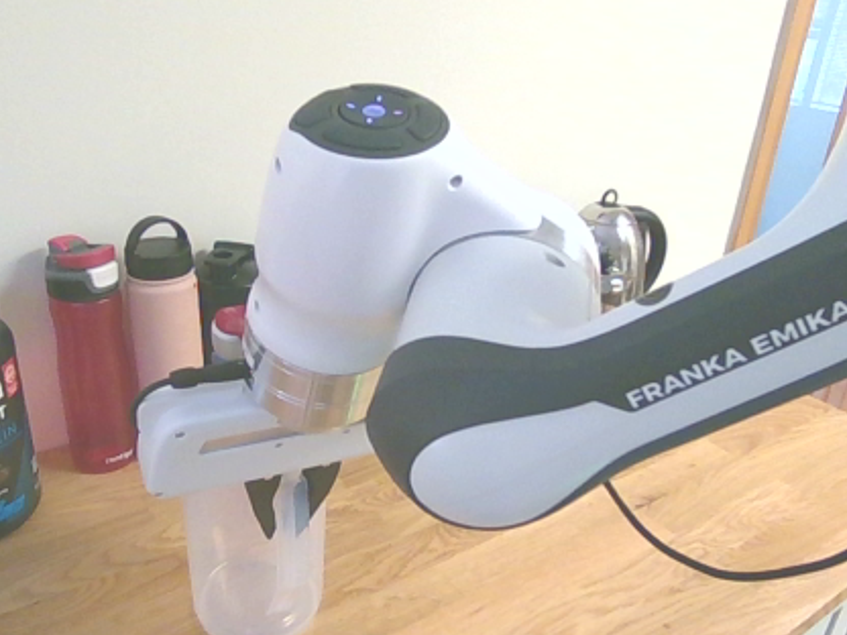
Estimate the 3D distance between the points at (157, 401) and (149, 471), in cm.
4.9
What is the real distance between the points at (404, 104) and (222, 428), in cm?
20.9
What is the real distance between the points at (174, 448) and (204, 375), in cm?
4.9
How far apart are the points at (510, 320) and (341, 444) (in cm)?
21.9
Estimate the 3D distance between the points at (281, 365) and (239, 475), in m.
0.112
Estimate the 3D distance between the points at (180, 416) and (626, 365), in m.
0.253
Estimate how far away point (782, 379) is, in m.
0.290
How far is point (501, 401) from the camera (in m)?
0.301
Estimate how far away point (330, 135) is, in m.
0.340
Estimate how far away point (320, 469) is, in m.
0.541
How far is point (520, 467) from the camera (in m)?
0.311
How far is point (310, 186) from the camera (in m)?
0.344
